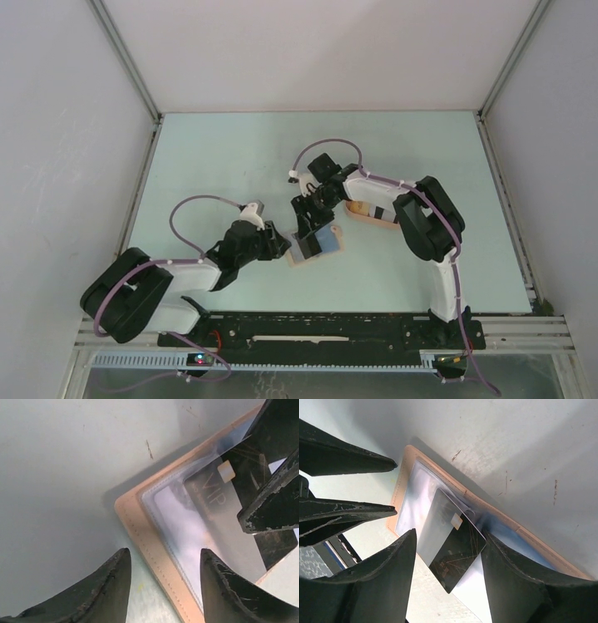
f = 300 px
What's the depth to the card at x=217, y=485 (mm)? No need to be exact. 172 mm
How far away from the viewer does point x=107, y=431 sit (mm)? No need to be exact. 152 mm
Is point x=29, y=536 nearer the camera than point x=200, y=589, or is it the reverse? point x=29, y=536
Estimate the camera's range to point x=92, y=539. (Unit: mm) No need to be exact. 146 mm
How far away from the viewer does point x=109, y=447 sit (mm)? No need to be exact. 153 mm
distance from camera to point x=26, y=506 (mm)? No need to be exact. 133 mm
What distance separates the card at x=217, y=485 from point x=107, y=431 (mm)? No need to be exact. 69 mm
